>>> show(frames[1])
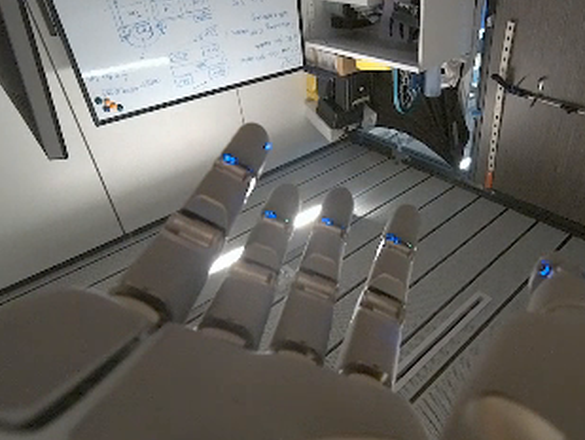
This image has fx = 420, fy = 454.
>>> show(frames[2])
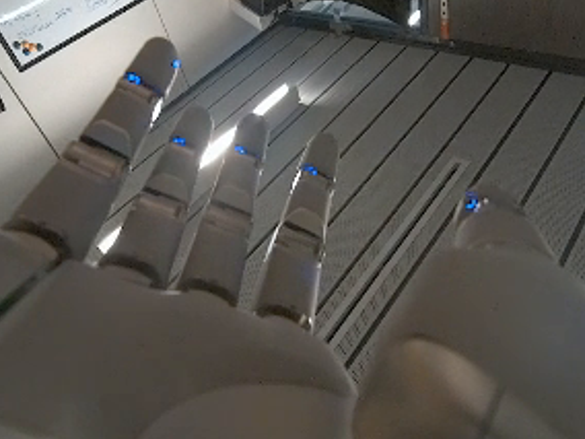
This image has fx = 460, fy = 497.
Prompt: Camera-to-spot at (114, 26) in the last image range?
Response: Roughly 2.36 metres.

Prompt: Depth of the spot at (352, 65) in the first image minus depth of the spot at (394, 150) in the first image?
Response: Close to -0.51 metres.

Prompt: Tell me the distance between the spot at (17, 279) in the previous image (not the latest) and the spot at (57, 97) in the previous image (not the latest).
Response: 0.89 metres or so.

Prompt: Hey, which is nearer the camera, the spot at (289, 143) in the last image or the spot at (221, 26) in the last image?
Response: The spot at (289, 143) in the last image, it seems.

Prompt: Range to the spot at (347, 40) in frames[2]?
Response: Somewhere near 2.85 metres.

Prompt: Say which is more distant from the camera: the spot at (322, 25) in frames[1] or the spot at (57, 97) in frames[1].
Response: That's the spot at (322, 25) in frames[1].

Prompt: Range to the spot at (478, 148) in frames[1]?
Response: Its depth is about 2.48 metres.

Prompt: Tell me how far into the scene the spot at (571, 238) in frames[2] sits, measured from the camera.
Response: The spot at (571, 238) in frames[2] sits about 1.65 metres away.

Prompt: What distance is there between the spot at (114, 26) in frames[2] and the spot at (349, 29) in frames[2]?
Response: About 1.42 metres.

